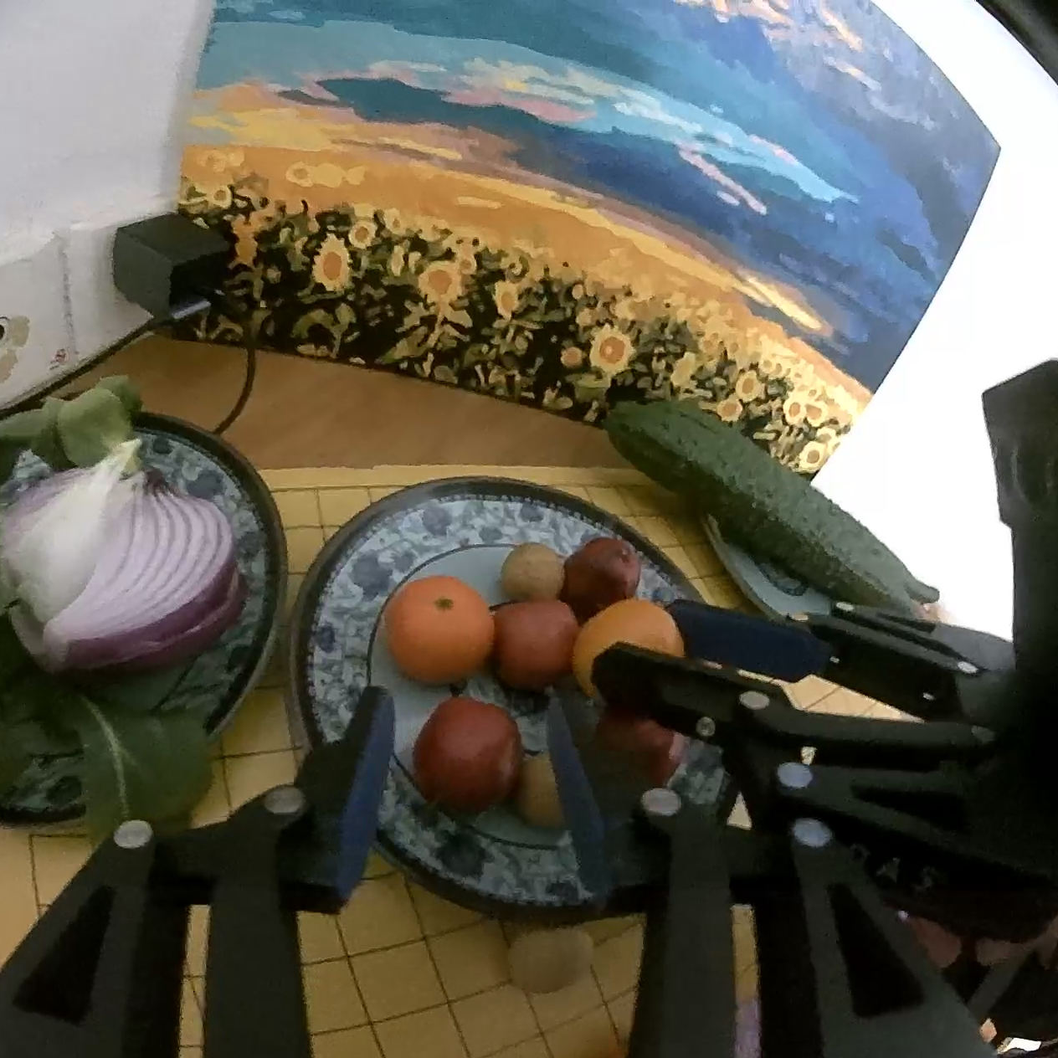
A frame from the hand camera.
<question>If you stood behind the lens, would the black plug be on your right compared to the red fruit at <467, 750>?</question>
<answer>no</answer>
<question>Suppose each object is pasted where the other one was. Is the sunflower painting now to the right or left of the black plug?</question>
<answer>left</answer>
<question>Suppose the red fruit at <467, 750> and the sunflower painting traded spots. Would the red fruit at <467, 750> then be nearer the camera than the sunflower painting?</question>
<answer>no</answer>
